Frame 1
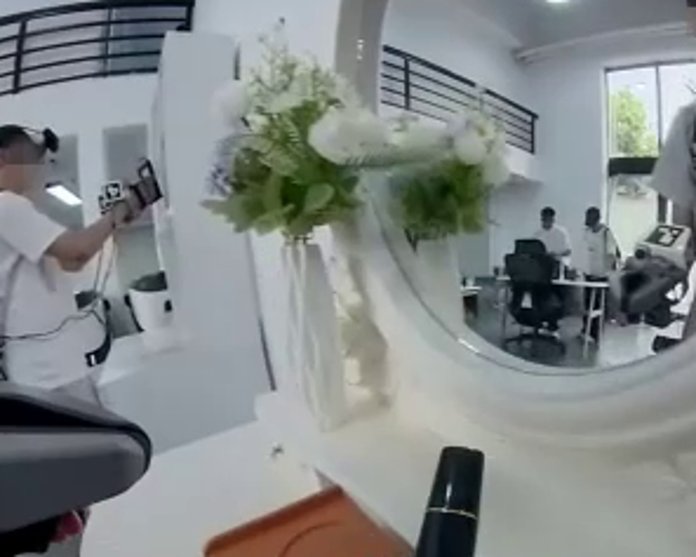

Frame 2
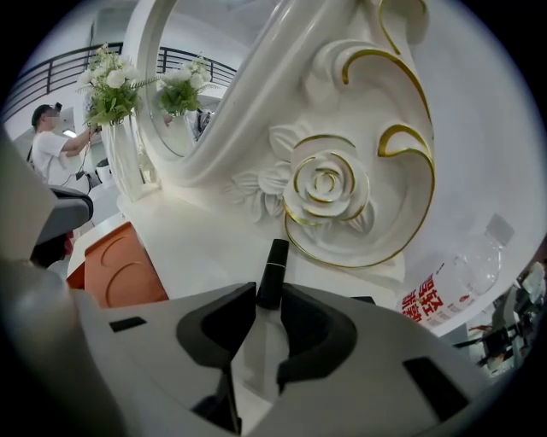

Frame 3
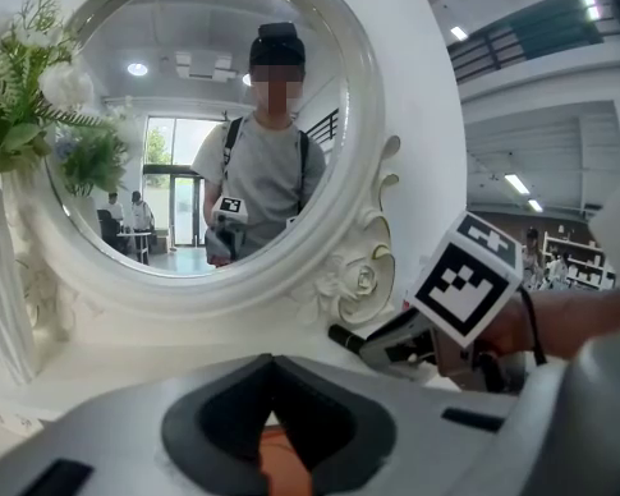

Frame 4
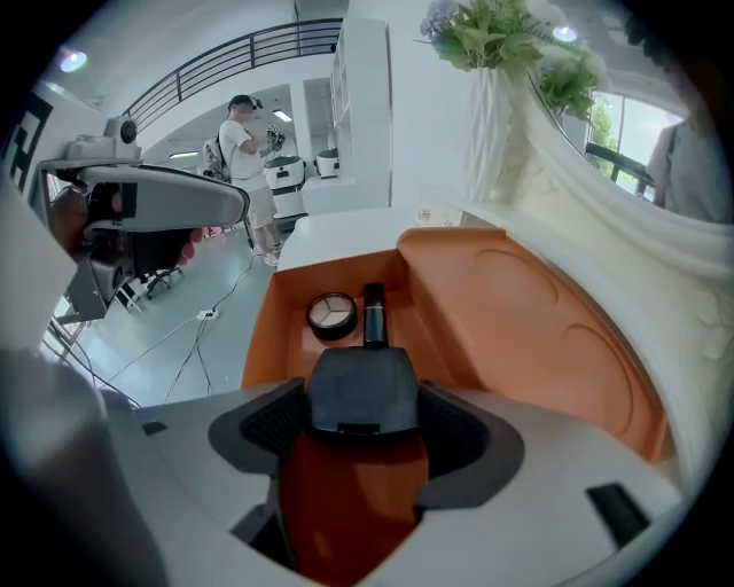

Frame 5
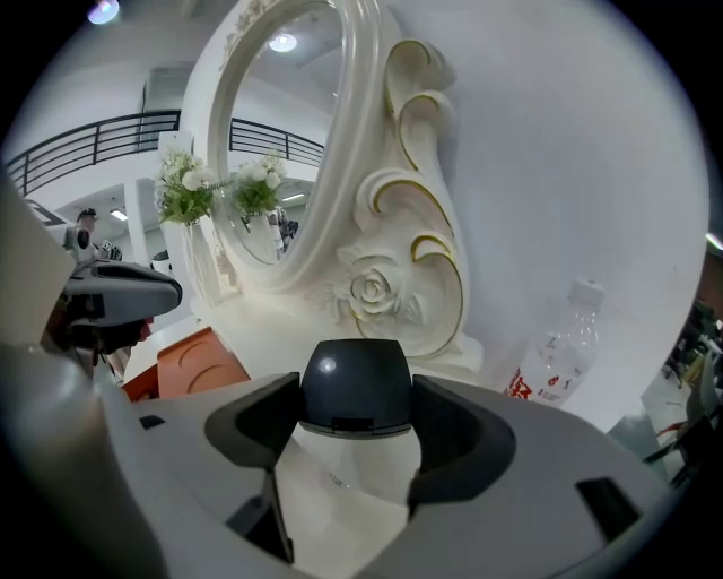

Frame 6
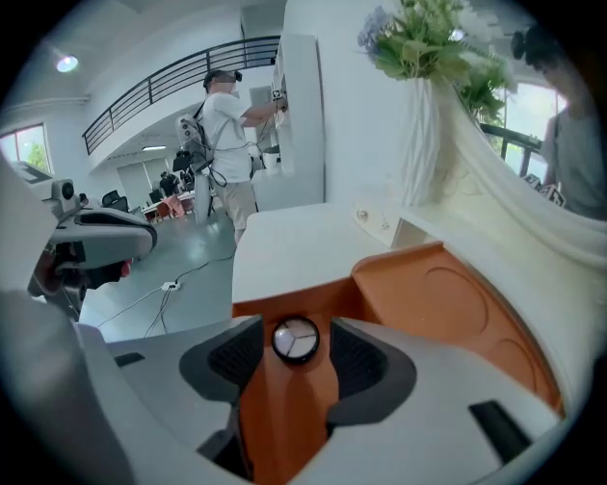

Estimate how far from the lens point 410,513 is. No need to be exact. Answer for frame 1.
About 24 cm.

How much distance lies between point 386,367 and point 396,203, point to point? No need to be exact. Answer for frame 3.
About 29 cm.

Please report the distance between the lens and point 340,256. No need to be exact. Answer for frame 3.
About 28 cm.

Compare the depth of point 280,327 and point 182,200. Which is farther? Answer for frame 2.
Point 182,200.

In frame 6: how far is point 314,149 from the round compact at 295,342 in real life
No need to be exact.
About 120 cm.

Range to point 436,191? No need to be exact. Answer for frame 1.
About 44 cm.

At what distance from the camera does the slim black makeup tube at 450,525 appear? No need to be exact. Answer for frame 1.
About 10 cm.

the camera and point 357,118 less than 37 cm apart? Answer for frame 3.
Yes.

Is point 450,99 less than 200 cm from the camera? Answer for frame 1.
No.

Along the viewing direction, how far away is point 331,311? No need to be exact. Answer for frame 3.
About 29 cm.

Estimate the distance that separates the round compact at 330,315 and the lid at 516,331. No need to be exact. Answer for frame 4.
About 14 cm.

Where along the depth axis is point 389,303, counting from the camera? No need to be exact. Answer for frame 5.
About 15 cm.

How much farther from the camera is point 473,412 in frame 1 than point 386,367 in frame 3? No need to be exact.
10 cm.

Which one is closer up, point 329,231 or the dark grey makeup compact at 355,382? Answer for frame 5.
The dark grey makeup compact at 355,382.

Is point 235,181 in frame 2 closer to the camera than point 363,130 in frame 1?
Yes.

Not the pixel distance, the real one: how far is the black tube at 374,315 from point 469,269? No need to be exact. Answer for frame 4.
About 9 cm.

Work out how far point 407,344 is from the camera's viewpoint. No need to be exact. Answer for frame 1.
About 36 cm.

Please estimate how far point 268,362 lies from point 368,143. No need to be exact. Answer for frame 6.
About 73 cm.

